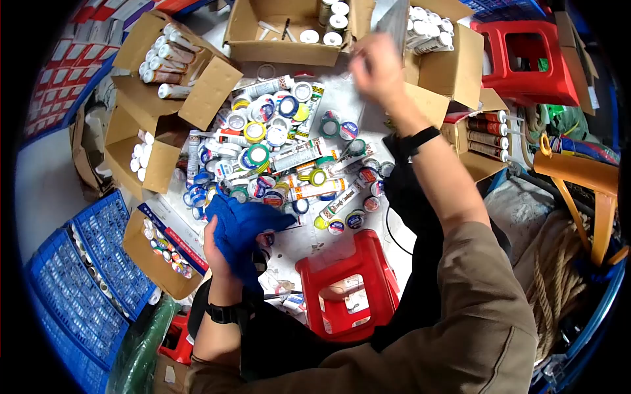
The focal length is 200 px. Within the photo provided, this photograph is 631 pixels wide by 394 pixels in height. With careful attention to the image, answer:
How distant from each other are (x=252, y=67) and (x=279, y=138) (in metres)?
0.287

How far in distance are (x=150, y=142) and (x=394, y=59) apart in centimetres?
69.3

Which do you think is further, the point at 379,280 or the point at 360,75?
the point at 379,280

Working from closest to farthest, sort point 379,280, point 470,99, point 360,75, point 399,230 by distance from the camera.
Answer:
1. point 360,75
2. point 470,99
3. point 379,280
4. point 399,230

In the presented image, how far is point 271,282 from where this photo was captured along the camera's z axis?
0.952m

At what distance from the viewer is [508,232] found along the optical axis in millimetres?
522

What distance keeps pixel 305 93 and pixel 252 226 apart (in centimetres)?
47.0

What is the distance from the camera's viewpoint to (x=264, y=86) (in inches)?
21.42

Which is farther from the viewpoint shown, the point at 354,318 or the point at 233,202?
the point at 354,318

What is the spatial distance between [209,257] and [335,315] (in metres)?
0.894

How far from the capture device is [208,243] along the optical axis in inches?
11.11

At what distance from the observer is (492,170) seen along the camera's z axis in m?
0.579

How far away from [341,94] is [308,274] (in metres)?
0.721

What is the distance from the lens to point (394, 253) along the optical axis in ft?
3.168

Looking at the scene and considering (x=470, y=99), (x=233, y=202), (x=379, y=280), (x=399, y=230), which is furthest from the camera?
(x=399, y=230)

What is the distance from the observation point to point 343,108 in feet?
2.191

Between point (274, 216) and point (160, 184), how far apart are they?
495mm

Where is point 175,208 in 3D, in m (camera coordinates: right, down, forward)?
(-0.719, 0.068, 0.766)

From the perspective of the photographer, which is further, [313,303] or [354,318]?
[354,318]

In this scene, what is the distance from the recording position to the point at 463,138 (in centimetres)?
73.4

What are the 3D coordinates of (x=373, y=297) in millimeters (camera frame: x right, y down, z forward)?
(158, 343, 600)

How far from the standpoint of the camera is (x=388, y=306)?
1.874ft

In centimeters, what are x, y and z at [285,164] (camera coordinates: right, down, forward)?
(-13.3, -9.7, 64.5)
